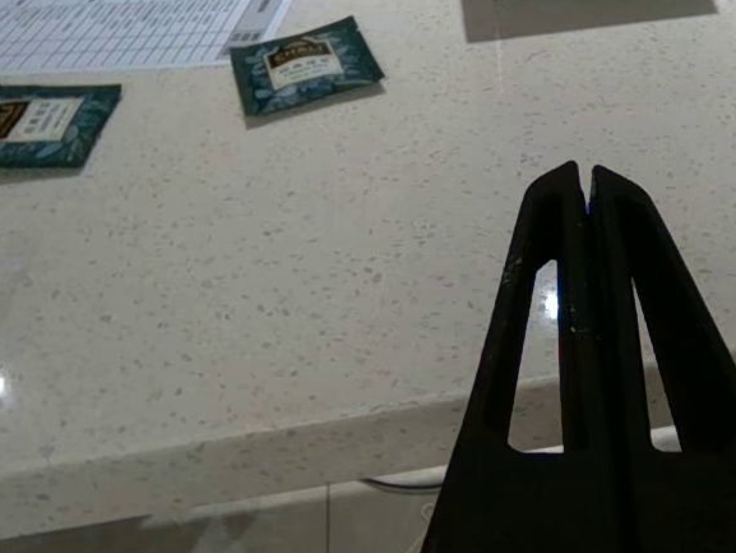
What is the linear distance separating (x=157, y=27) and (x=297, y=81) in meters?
0.141

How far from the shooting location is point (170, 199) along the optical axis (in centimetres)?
40.5

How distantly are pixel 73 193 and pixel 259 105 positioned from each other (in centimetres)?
9.8

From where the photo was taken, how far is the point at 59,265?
1.265 ft

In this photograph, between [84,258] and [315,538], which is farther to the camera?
[315,538]

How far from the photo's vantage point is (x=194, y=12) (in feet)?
1.811

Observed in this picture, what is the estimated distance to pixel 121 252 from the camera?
384 mm

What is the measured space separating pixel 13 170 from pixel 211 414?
0.677ft

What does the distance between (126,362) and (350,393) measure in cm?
9.1

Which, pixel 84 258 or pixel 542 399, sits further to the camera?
pixel 84 258

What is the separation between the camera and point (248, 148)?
42.6cm

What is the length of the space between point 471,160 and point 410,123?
0.046 meters

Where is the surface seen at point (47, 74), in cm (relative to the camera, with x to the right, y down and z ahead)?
(-18.3, -11.9, 51.8)

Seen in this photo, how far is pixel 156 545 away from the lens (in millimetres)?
1291

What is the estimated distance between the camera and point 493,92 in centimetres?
42.6

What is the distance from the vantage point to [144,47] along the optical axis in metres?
0.525

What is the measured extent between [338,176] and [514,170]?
0.270 feet

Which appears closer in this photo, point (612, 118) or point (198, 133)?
point (612, 118)

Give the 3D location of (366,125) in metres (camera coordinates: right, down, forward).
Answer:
(0.001, -0.077, 0.424)

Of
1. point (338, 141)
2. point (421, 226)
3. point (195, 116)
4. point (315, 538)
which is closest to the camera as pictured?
point (421, 226)

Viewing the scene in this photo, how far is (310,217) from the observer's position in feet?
1.240

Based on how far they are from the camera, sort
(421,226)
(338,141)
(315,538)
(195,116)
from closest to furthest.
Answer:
1. (421,226)
2. (338,141)
3. (195,116)
4. (315,538)

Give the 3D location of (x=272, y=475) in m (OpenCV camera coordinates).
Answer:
(-0.033, 0.071, 0.315)
